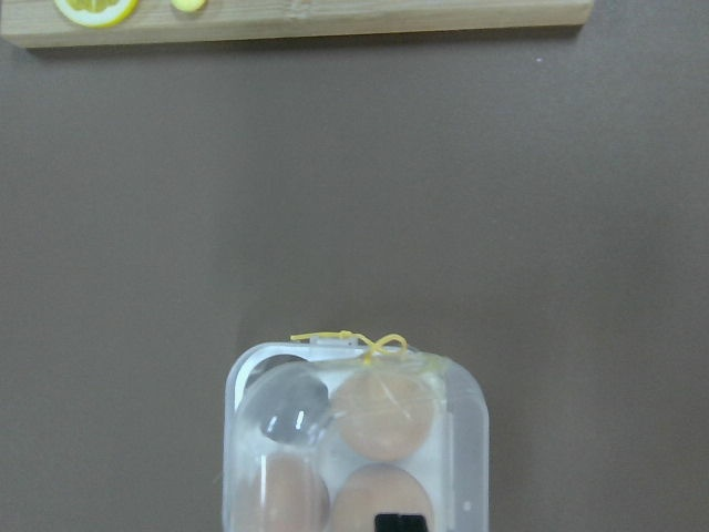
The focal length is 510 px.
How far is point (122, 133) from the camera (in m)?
0.304
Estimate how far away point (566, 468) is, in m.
0.235
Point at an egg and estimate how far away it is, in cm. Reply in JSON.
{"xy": [380, 488], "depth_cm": 20.7}
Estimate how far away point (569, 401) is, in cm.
23.7
